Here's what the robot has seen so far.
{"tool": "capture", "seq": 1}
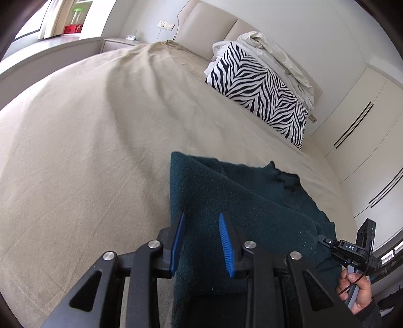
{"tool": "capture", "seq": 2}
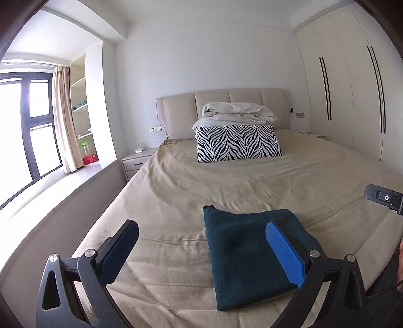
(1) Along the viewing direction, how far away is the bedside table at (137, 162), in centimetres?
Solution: 186.3 cm
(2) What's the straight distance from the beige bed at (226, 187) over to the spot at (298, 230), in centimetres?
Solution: 38.8 cm
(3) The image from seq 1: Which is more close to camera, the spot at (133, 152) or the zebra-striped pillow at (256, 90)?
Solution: The spot at (133, 152)
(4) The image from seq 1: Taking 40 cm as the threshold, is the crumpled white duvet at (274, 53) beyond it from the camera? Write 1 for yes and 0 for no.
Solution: 1
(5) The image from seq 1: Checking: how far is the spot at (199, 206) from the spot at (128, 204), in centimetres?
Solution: 7.2 cm
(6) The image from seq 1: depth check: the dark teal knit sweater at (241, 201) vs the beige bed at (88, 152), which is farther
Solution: The dark teal knit sweater
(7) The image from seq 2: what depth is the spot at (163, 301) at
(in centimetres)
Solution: 22.6 cm
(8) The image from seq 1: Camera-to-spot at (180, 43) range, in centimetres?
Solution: 109.3 cm
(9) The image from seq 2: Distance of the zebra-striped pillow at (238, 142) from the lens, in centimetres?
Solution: 101.5 cm
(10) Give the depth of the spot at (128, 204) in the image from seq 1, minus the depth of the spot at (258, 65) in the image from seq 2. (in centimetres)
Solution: -160.8 cm
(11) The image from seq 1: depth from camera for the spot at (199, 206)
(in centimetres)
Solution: 15.9 cm
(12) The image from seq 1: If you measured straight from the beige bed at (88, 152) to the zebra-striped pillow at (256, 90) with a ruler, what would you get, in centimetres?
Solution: 66.2 cm
